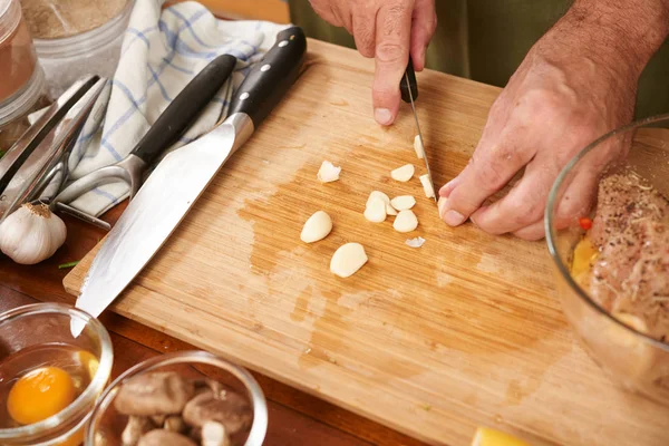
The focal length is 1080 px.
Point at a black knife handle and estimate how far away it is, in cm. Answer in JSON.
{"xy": [185, 108], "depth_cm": 85.6}
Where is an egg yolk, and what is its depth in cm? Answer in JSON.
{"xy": [40, 395], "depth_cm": 66.4}
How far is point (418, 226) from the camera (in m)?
0.769
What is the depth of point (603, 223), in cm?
68.4
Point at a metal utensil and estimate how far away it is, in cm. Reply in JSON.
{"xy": [187, 176], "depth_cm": 79.2}
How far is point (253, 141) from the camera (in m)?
0.845
